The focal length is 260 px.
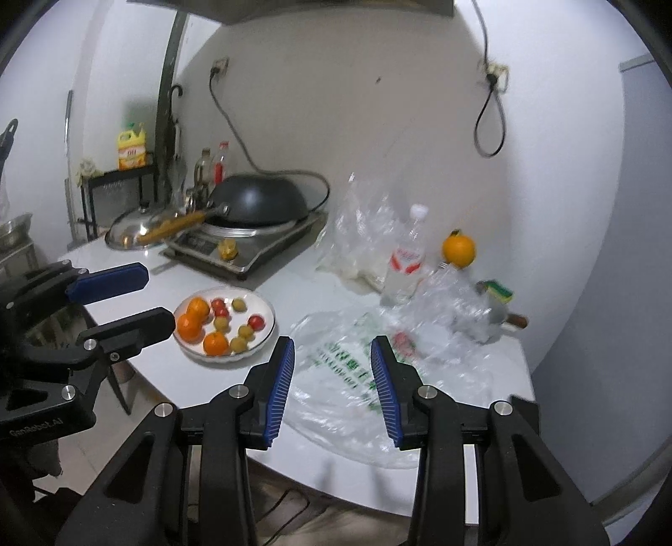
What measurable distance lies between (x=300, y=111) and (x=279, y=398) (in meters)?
0.874

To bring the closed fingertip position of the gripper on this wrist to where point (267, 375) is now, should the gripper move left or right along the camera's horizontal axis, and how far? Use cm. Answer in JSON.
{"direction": "left", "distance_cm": 2.5}

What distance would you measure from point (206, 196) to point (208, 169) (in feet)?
0.401

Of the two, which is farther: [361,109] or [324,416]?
[361,109]

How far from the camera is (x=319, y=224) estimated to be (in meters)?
0.855

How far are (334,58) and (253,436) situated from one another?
0.916 meters

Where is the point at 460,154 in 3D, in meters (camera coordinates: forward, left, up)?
(0.609, -0.363, 0.340)

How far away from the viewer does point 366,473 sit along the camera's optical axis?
232 mm

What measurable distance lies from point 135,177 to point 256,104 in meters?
0.627

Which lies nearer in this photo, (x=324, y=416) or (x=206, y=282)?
(x=324, y=416)

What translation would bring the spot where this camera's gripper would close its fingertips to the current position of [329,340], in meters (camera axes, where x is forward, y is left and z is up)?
(0.291, 0.006, -0.073)

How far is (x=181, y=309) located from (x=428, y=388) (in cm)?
42.9

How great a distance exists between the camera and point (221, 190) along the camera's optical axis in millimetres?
625

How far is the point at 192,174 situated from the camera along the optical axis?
3.294 ft

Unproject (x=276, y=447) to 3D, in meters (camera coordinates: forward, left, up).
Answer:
(0.249, 0.065, -0.204)

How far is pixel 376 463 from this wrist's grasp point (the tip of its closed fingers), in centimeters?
22.3

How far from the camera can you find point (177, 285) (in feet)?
1.619

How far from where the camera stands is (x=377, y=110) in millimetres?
646

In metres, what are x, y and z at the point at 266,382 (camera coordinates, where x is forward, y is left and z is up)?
(0.086, 0.024, -0.039)

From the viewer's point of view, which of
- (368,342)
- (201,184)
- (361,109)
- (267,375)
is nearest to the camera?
(267,375)

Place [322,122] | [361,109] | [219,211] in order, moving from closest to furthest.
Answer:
[219,211] → [361,109] → [322,122]

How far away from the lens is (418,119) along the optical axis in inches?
24.21

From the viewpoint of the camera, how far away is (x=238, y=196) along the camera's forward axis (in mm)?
606

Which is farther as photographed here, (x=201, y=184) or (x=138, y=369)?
(x=201, y=184)

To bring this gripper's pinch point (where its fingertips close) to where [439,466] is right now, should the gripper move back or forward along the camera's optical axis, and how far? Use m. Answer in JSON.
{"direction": "back", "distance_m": 0.083}

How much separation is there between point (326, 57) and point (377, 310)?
789 millimetres

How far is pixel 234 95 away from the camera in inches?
30.54
